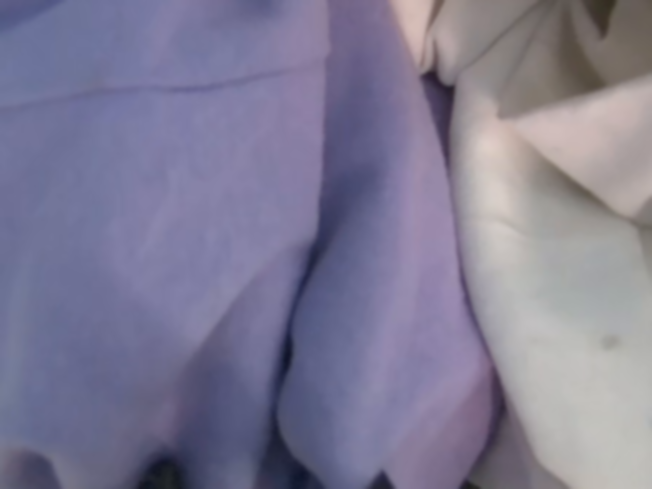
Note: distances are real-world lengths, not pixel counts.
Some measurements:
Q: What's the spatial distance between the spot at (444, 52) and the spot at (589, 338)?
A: 6 centimetres
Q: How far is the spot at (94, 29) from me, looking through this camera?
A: 6 centimetres
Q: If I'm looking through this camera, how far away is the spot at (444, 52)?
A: 10 centimetres
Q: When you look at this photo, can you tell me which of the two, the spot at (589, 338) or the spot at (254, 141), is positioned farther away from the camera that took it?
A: the spot at (589, 338)
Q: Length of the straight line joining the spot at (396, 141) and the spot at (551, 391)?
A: 5 centimetres
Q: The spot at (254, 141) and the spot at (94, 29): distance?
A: 3 centimetres
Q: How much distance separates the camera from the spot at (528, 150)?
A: 10 centimetres
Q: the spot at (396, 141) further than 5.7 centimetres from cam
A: yes
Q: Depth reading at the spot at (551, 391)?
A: 10 centimetres
